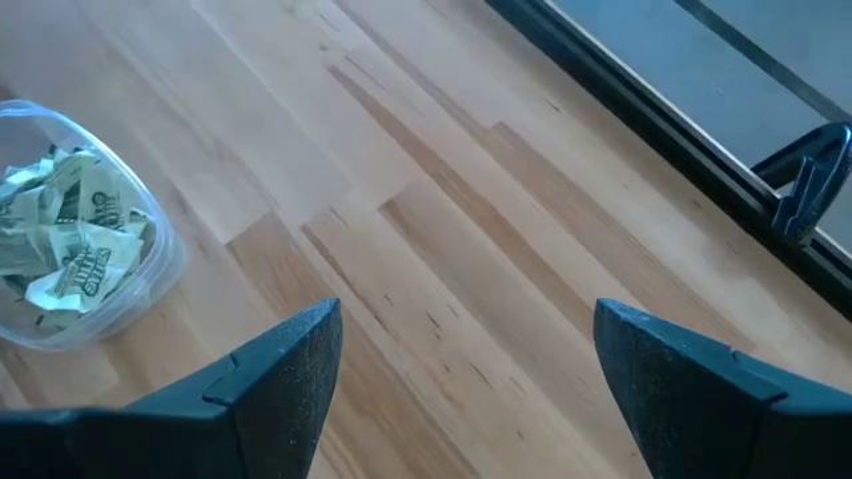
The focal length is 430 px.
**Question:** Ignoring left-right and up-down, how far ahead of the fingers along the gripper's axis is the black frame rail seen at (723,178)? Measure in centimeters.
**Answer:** Measured along the approach axis, the fingertips are short of the black frame rail seen at (723,178) by 19.2 centimeters.

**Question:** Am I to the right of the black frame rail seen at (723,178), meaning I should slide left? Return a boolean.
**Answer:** False

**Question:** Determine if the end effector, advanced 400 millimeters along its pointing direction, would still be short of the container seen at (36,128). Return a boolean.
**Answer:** False

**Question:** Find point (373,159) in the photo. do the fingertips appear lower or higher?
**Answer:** In the photo, the fingertips appear lower than point (373,159).

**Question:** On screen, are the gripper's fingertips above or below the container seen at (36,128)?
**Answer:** In the image, the gripper's fingertips are below the container seen at (36,128).

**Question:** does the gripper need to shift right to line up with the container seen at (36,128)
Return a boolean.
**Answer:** False

